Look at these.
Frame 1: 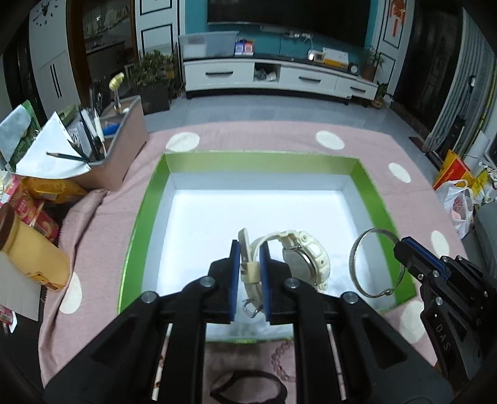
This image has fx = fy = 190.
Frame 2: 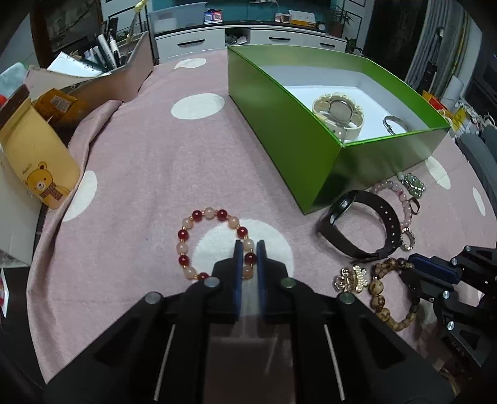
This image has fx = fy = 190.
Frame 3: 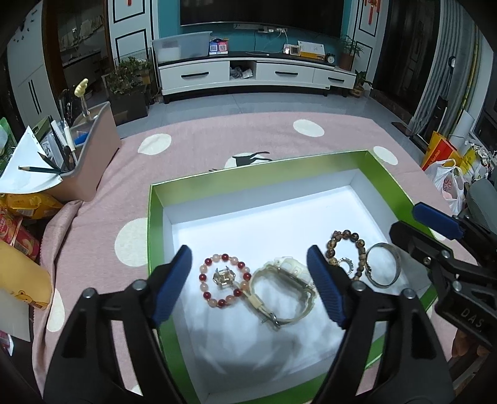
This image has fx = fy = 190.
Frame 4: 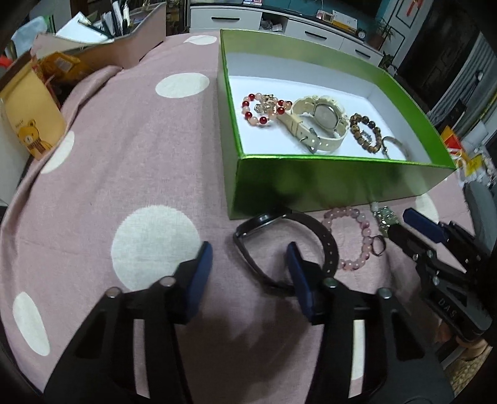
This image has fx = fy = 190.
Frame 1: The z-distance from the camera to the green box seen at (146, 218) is 18.1 cm.
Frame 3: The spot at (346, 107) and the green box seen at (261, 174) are 199.3 cm apart.
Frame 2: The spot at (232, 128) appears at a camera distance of 20.0 cm.
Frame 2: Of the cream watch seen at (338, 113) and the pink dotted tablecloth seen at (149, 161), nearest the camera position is the pink dotted tablecloth.
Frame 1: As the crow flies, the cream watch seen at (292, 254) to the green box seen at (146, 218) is 15.0 cm.
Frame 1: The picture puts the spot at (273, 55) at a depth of 142.7 cm.
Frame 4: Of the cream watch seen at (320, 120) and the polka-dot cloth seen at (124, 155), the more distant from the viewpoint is the cream watch.
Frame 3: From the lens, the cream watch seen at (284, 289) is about 17.7 cm away.
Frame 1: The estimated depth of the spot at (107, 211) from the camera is 24.6 cm.
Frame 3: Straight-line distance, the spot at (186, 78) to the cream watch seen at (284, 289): 168.9 cm.
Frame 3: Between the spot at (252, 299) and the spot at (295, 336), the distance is 6.1 cm.
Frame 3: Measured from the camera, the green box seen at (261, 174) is 19.9 cm away.
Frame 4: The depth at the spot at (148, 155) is 15.4 cm.
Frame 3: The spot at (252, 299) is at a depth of 15.4 cm.
